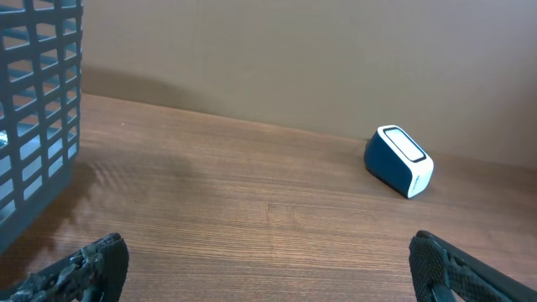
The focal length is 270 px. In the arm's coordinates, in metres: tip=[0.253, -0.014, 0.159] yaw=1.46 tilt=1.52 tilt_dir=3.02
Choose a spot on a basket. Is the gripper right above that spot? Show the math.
Basket: pixel (32, 153)
Where the gripper would land: below the image
Gap right in the image ≈ -0.192 m
Gap up in the image ≈ 0.137 m
Image right, in the arm's axes = (cos(yaw), sin(yaw)) = (cos(1.46), sin(1.46)) = (0.111, 0.994)
Image up, in the arm's axes = (-sin(yaw), cos(yaw)) = (-0.994, 0.111)
Move = gap right × image right + gap up × image up = -0.192 × (0.111, 0.994) + 0.137 × (-0.994, 0.111) = (-0.157, -0.176) m
New position = tip + move = (0.253, -0.014) + (-0.157, -0.176) = (0.096, -0.190) m
Distance to move = √((-0.157)² + (-0.176)²) = 0.236 m
Lined up (within 0.02 m)? 0.236 ≥ 0.02, so no
